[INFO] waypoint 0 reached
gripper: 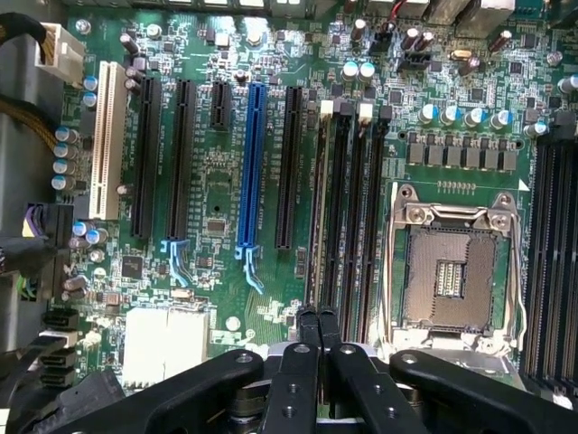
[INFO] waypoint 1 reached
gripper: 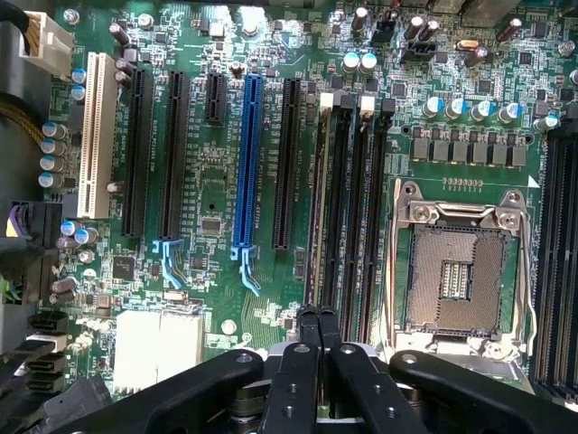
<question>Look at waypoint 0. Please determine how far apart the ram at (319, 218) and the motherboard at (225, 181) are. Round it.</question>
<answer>0.06 m</answer>
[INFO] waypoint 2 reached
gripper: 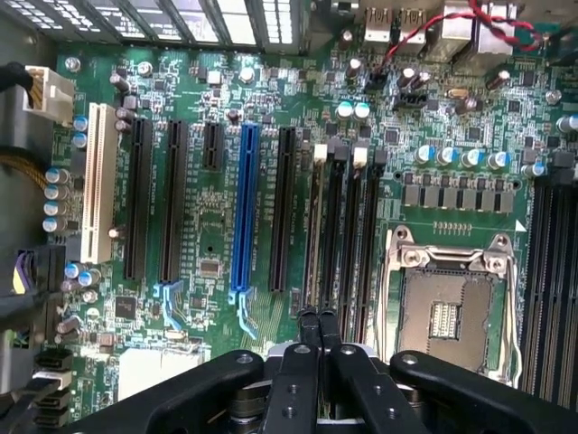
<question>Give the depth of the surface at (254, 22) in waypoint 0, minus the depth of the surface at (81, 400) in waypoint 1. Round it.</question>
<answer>0.05 m</answer>
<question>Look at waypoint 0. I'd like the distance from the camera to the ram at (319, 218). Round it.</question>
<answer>0.20 m</answer>
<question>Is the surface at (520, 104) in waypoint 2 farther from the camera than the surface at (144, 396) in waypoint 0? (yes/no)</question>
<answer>yes</answer>
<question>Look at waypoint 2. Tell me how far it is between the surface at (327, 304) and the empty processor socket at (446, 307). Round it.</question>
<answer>0.07 m</answer>
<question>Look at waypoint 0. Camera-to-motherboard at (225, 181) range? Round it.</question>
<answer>0.21 m</answer>
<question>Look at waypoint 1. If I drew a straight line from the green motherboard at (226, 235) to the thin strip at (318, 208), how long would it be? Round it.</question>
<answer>0.05 m</answer>
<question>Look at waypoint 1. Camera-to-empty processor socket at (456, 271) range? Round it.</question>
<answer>0.19 m</answer>
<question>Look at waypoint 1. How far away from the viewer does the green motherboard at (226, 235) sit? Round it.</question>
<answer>0.20 m</answer>
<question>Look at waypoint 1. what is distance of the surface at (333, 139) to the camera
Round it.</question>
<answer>0.19 m</answer>
